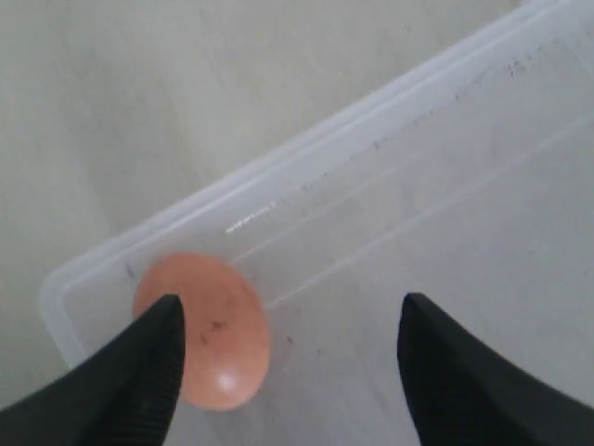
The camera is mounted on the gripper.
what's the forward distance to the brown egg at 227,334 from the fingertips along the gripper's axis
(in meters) 0.018m
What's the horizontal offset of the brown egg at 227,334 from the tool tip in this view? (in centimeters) left: 2.0cm
